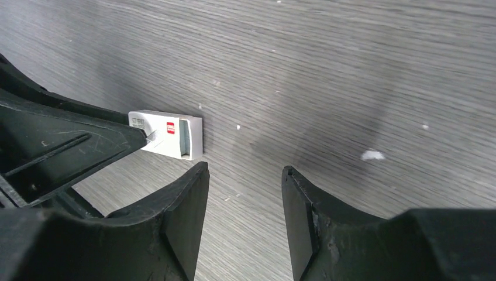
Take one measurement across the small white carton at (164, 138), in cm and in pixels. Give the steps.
Real span ≈ 3.3 cm
Edges: (162, 155), (168, 113)
Span in pixels = √((168 - 162)² + (155 - 113)²) = 42 px
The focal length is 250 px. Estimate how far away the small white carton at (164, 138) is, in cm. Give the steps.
Distance = focal length × real span / span in pixels = 250 × 3.3 / 42 = 19.6 cm
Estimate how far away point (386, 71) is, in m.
0.120
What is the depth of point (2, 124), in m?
0.151
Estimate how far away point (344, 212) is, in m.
0.078
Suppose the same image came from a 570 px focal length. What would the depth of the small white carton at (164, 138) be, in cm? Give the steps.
Distance = focal length × real span / span in pixels = 570 × 3.3 / 42 = 44.8 cm
